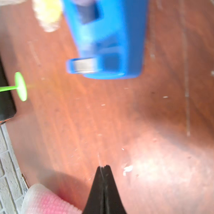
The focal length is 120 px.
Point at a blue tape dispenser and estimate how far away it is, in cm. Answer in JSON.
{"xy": [106, 40], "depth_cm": 8.5}
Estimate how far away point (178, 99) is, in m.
0.087
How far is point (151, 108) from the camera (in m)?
0.102
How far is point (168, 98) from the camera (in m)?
0.091
